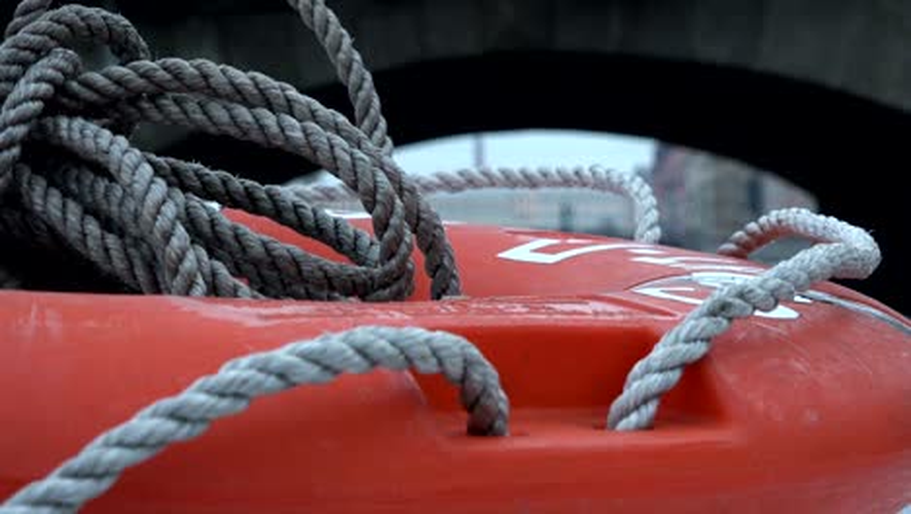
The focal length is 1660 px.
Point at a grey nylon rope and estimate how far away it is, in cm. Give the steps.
Position in the image: (530, 182)
Opposite edges: (296, 189), (651, 193)
Size in pixels = sqrt((651 - 296)^2 + (193 - 189)^2) = 355 px
Physical size: about 17.0 cm
Depth = focal length * physical size / size in pixels = 1660 * 17.0 / 355 = 79.5 cm
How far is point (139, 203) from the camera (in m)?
0.551
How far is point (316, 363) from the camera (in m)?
0.429
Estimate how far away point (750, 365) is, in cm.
48.7
